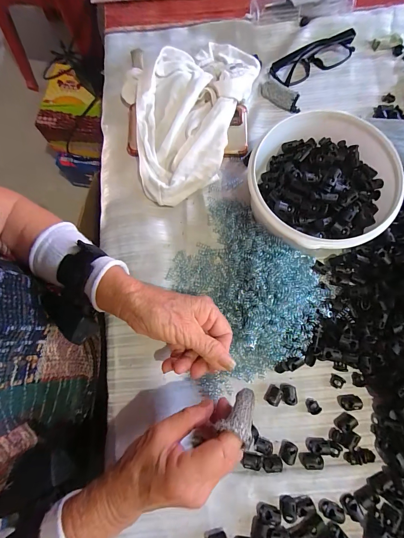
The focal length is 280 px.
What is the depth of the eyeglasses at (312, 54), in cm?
41.6
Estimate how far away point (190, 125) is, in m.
0.367
